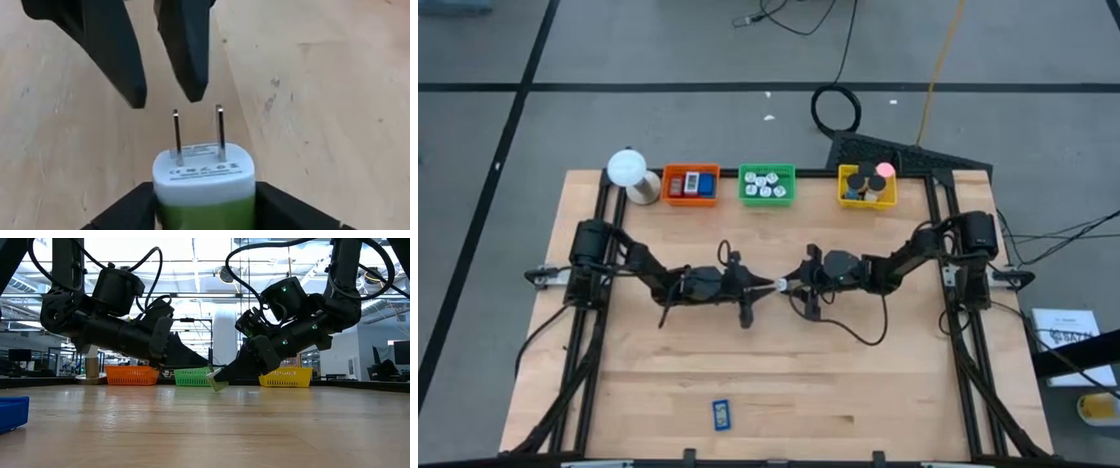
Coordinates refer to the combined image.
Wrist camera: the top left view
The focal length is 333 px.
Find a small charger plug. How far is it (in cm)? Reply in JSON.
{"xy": [205, 213], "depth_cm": 9.1}
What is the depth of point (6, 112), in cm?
17.7
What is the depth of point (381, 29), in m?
0.225
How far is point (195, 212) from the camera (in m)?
0.091
